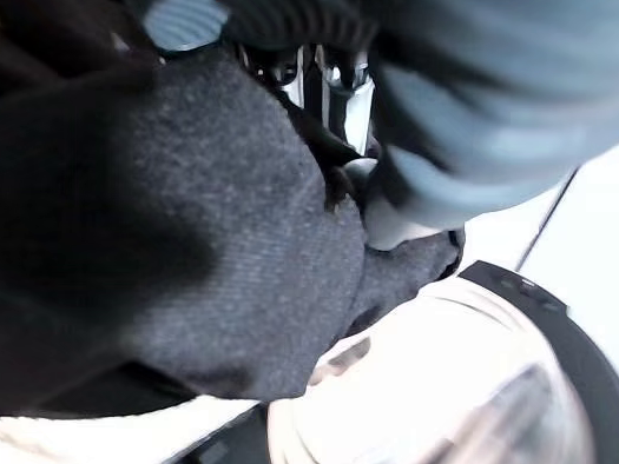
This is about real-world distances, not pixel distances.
What's the distance between the point at x=290, y=177 and the point at x=420, y=144? Tell me briefly. -> ~1.2 in
What distance separates the point at x=290, y=177 from the camera? Tell me briefly. -> About 3.6 in.
what is distance of the point at x=420, y=144 to the camera
Answer in a sentence. -> It's roughly 3.0 in from the lens.
How far does the camera sit from the point at x=0, y=355? Answer in a sentence. -> That's 3.2 in.
2 in: is the point at x=272, y=287 farther than that from the camera? Reply YES or NO. -> YES
The point at x=38, y=127 — depth? Tell me briefly. -> 3.2 in, roughly.
What's the length of the vector from the point at x=150, y=331 to the point at x=0, y=355? Tell me briefly. -> About 1.4 in, straight-line.
What's the z-distance of the point at x=150, y=331 from the camera? Answer in a sentence. -> The depth is 3.2 in.
